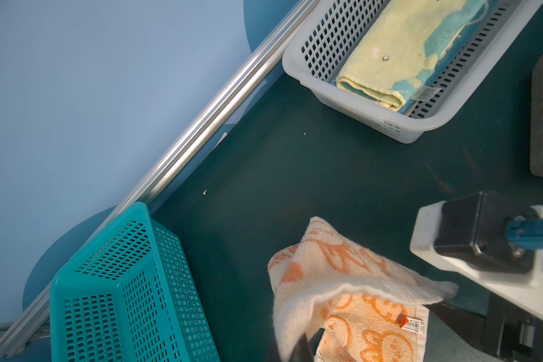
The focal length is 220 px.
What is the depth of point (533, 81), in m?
0.311
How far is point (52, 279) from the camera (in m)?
0.458
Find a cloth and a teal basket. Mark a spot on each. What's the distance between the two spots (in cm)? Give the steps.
Cloth: pixel (391, 63), depth: about 33.4 cm
Teal basket: pixel (132, 334), depth: about 43.6 cm
Gap in the image plane: about 64.7 cm
Depth gap = 43.6 - 33.4 = 10.2 cm
Total distance = sqrt(gap in the image plane^2 + depth gap^2) = sqrt(64.7^2 + 10.2^2) = 65.5 cm
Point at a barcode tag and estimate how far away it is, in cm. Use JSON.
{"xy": [415, 323], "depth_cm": 25.5}
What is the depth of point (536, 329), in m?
0.141
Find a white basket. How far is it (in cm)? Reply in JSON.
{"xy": [318, 38], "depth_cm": 35.7}
